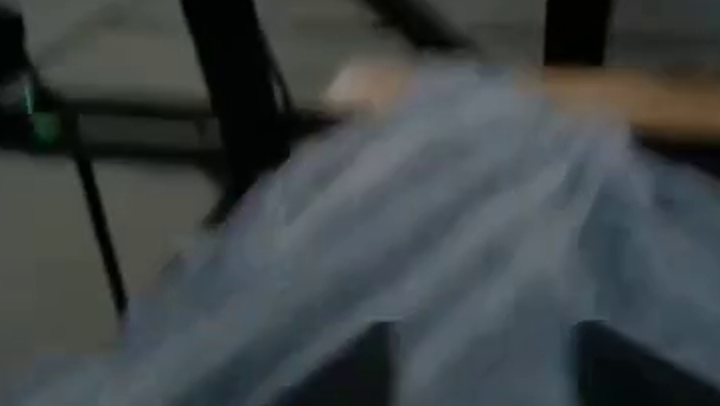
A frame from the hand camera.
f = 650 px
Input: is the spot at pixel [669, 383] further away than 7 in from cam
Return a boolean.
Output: false
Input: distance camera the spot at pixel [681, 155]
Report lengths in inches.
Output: approx. 14.0 in
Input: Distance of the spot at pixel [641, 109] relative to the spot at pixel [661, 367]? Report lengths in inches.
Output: approx. 12.8 in
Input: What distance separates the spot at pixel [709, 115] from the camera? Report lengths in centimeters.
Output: approx. 35.5 cm
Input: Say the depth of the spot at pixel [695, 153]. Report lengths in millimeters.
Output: approx. 354 mm
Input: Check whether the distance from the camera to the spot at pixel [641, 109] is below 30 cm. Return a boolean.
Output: false
